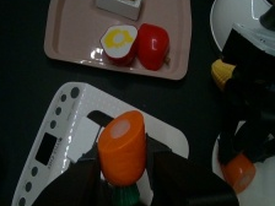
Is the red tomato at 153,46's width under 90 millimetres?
Yes
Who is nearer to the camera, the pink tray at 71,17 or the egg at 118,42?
The egg
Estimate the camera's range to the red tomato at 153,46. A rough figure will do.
~270 millimetres
